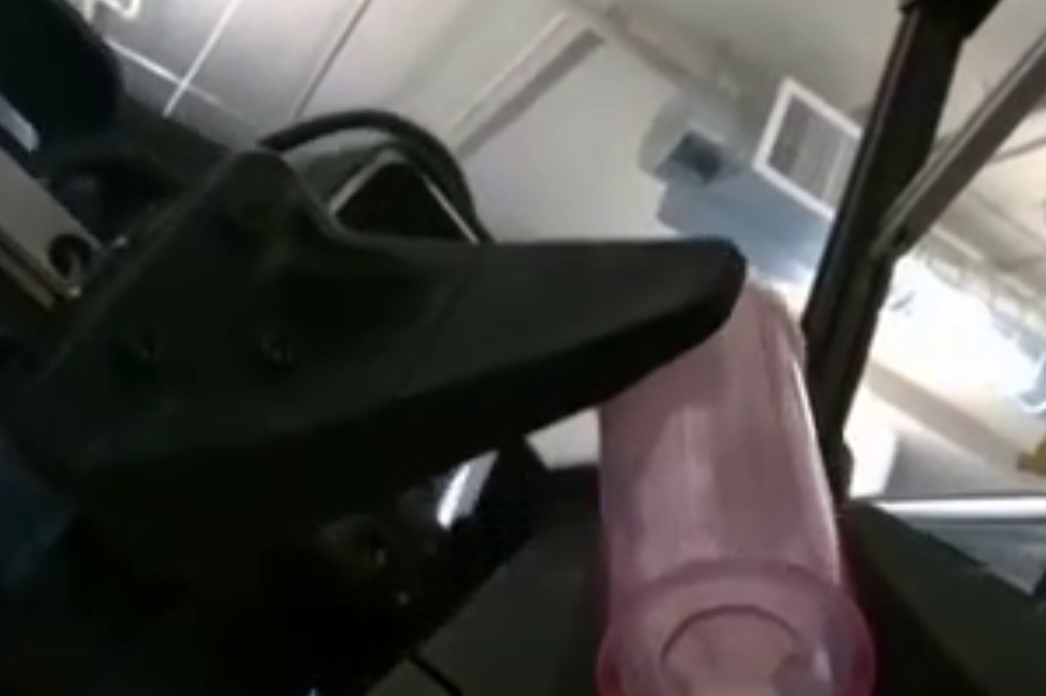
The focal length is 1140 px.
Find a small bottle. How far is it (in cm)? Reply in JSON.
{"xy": [736, 655], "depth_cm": 9.0}
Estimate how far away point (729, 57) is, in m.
3.04
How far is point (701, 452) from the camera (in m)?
0.10
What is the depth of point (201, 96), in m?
4.26
